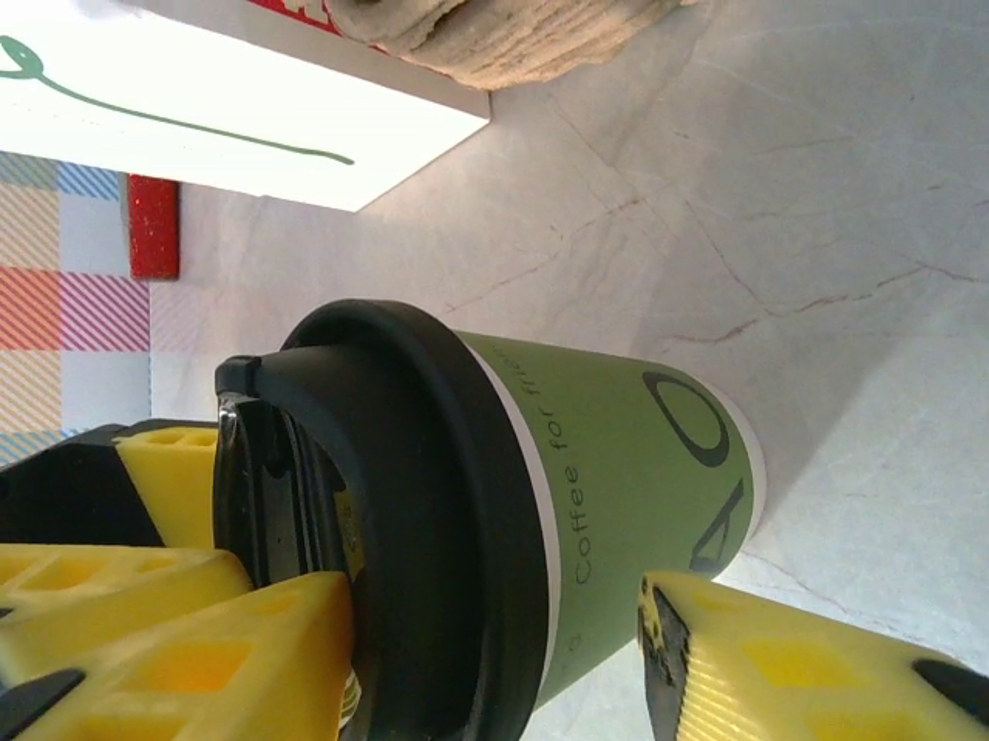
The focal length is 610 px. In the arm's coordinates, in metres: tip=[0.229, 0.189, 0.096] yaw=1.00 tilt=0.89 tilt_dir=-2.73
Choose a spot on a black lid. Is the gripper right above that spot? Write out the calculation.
Black lid: pixel (373, 463)
Going straight down, the gripper lands at: (497, 601)
Error right in the picture ≈ -0.001 m
Error up in the picture ≈ 0.023 m
Picture right, in the arm's axes = (cos(yaw), sin(yaw)) = (cos(1.00), sin(1.00)) = (0.540, 0.841)
Picture up, in the arm's axes = (-sin(yaw), cos(yaw)) = (-0.841, 0.540)
Move = error right × picture right + error up × picture up = -0.001 × (0.540, 0.841) + 0.023 × (-0.841, 0.540) = (-0.020, 0.012) m
New position = tip + move = (0.229, 0.189) + (-0.020, 0.012) = (0.209, 0.201) m
Distance to move = √((-0.020)² + 0.012²) = 0.023 m
Lined up (within 0.02 m)? 0.023 ≥ 0.02, so no
